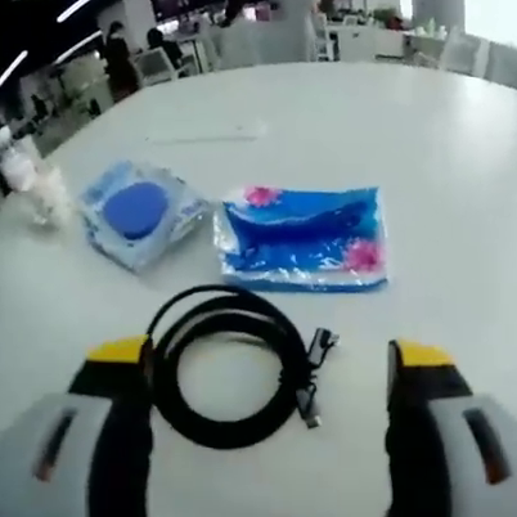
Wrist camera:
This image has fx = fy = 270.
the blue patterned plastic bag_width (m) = 0.139
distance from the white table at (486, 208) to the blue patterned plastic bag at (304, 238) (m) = 0.207
